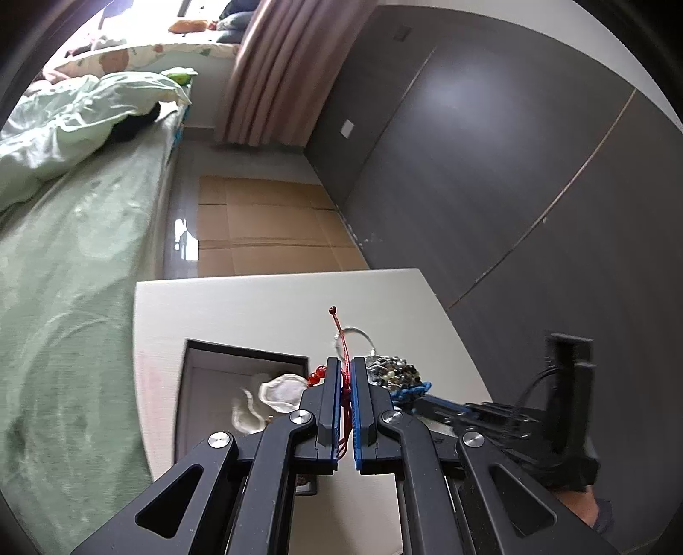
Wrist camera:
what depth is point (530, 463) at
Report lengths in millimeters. 116 mm
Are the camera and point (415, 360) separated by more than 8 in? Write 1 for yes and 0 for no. 1
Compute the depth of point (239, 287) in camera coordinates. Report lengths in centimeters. 29.3 cm
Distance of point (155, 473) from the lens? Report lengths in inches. 5.5 in
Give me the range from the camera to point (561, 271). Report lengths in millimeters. 491 mm
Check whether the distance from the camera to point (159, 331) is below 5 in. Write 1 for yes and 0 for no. 0
